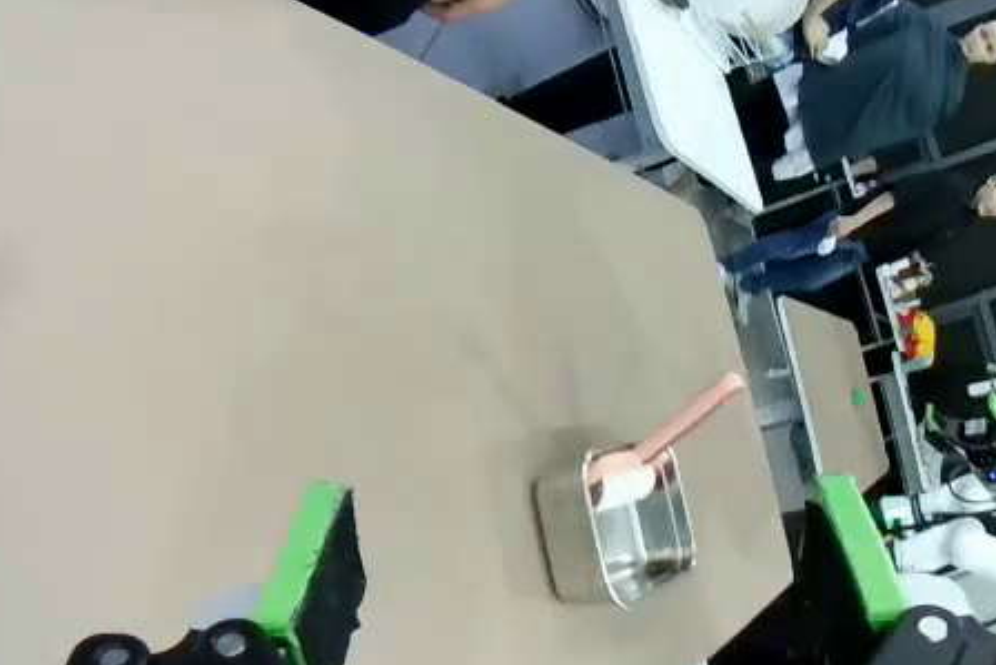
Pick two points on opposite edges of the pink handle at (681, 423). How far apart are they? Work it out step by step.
Physical size ≈ 10.7 cm
Edges: (639, 458), (740, 377)
Size in pixels = √((740 − 639)² + (458 − 377)²) = 129 px
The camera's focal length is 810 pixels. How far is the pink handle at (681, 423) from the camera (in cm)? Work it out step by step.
Distance = focal length × physical size ÷ size in pixels = 810 × 10.7 ÷ 129 = 67.2 cm
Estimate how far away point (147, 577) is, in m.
0.321
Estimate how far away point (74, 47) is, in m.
0.367
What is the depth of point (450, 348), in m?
0.588
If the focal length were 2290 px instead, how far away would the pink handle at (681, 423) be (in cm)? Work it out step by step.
Distance = focal length × physical size ÷ size in pixels = 2290 × 10.7 ÷ 129 = 189.9 cm
